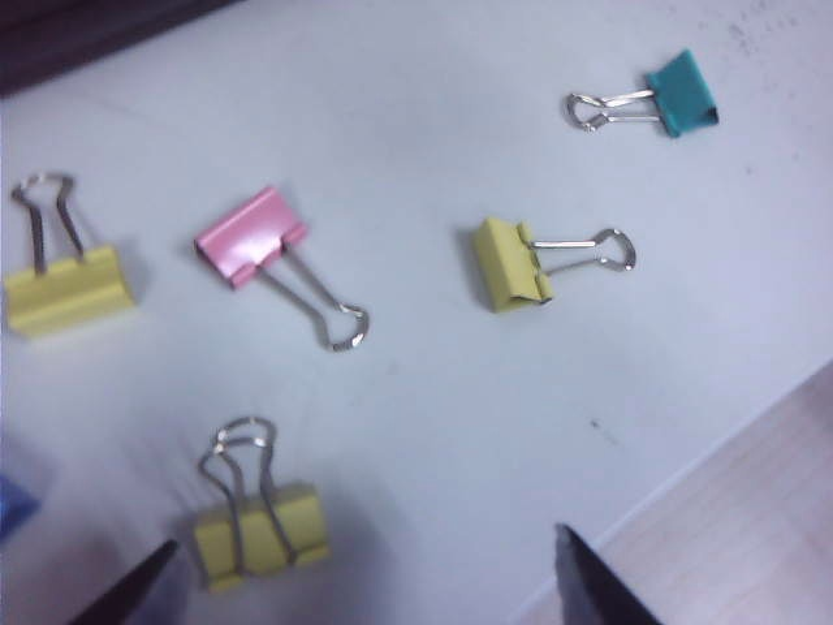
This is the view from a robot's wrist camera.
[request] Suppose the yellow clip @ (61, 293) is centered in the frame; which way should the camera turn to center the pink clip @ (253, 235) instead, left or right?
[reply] right
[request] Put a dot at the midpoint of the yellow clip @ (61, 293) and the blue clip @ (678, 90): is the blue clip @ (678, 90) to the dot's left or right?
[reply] right
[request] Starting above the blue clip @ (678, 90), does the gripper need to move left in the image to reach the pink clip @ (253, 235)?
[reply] yes
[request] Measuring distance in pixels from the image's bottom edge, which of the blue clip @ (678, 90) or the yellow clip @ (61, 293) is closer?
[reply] the yellow clip
